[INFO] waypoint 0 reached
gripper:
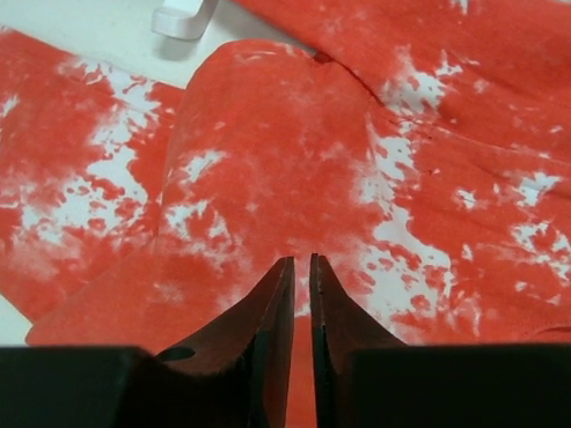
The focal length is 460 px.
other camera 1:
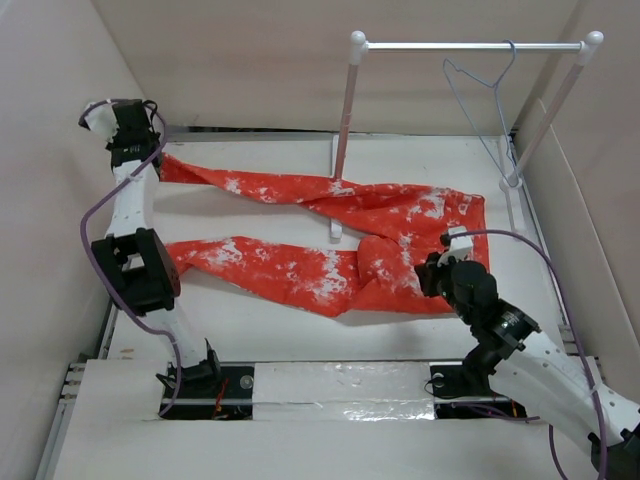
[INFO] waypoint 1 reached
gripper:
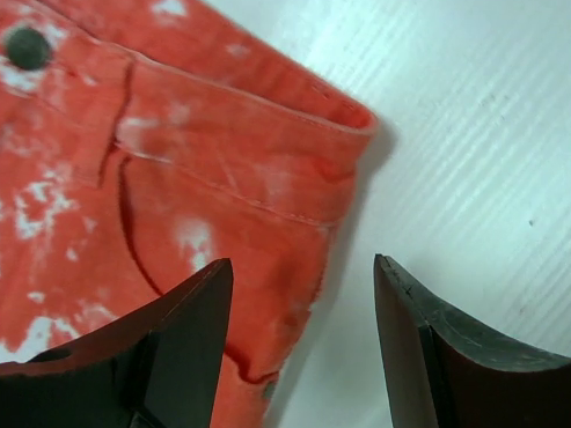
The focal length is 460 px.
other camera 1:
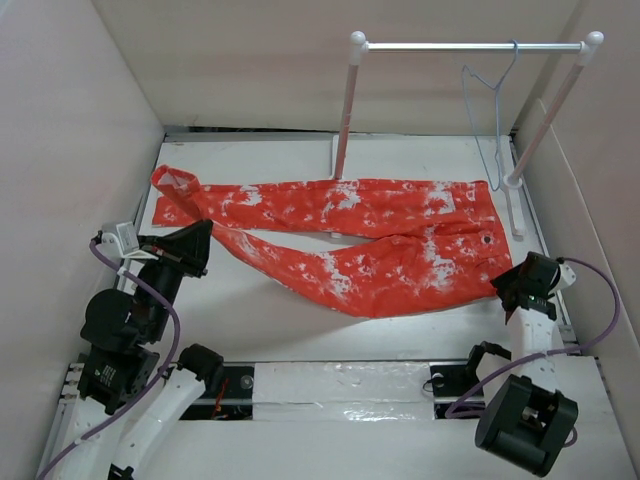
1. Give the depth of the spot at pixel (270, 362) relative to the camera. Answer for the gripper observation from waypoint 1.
19.2 cm
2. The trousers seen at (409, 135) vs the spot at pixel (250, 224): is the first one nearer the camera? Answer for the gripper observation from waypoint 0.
no
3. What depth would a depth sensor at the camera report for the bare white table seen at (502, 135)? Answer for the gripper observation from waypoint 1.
16.0 cm
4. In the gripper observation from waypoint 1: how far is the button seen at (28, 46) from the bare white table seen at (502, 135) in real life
20.5 cm
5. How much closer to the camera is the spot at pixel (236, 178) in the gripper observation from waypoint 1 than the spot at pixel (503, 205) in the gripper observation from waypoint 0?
6.3 cm
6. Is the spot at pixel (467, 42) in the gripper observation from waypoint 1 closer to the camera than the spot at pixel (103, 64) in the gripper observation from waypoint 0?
yes
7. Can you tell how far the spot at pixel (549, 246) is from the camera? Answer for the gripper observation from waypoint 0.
23.4 cm
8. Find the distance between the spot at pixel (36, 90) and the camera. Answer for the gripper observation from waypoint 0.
36.0 cm
